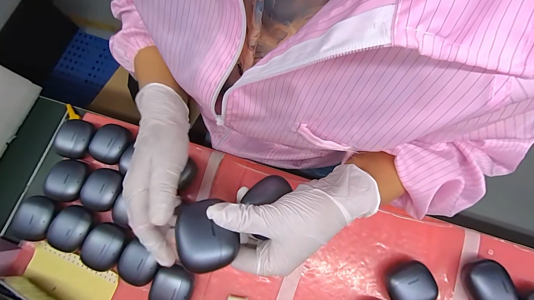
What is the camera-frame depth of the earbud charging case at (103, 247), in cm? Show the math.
Opposite edges: (113, 224), (92, 269)
Actual size parallel to the image plane ≈ 6.5 cm
Apparent size = √((113 - 92)² + (269 - 224)²) = 50 px
Focal length ≈ 240 px
Distance from the camera = focal length × actual size / apparent size = 240 × 6.5 / 50 = 31.2 cm
